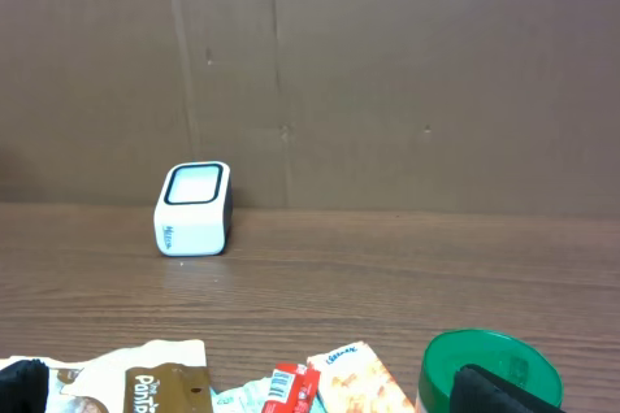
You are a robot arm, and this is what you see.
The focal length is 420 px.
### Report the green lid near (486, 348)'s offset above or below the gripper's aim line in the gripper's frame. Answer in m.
0.085 m down

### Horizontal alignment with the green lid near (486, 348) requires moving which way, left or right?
right

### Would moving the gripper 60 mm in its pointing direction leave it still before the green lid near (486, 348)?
yes

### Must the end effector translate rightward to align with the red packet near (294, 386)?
yes

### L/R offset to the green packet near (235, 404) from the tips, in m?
0.012 m to the left

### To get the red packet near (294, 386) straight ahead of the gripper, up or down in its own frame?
down

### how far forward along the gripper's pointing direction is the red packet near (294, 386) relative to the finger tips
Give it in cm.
14.8 cm

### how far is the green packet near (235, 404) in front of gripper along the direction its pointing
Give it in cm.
14.6 cm

